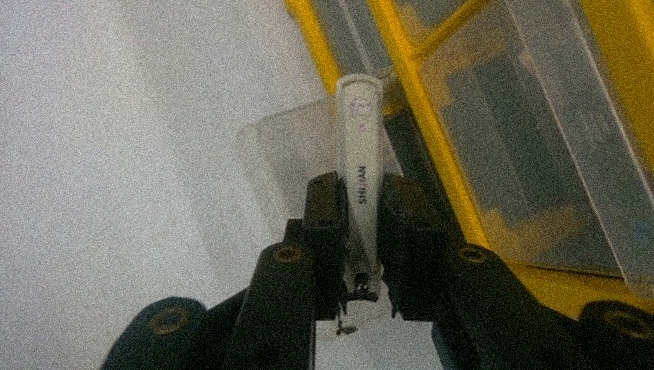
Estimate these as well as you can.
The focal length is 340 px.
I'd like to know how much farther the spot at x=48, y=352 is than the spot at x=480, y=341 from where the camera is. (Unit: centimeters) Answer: 16.9
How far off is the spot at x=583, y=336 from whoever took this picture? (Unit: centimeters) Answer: 5.9
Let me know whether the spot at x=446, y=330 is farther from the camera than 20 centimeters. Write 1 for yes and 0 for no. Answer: 0
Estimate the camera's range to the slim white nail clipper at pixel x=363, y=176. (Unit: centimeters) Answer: 9.0
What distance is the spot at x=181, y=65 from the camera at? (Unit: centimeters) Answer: 26.4
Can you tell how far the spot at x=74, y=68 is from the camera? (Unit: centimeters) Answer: 24.5
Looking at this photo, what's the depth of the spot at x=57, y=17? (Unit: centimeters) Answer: 24.6
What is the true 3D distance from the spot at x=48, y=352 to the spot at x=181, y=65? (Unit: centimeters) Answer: 22.3
